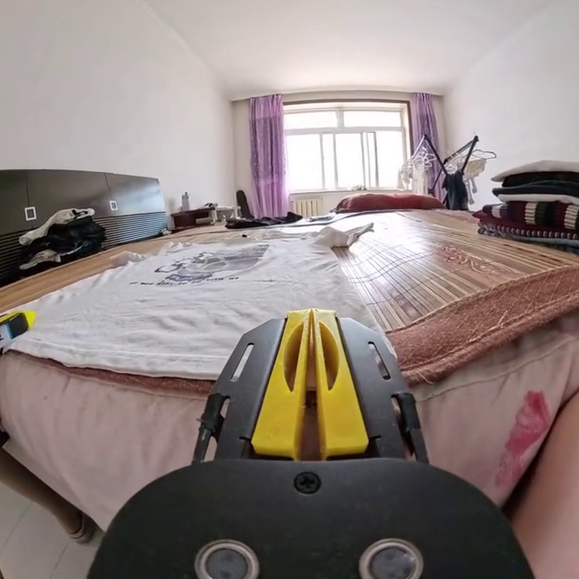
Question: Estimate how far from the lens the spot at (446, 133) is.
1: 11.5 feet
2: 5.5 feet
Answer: 1

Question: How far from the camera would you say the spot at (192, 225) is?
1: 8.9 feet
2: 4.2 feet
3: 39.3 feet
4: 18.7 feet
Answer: 1

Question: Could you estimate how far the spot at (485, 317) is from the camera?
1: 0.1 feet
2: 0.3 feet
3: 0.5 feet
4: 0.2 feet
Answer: 3

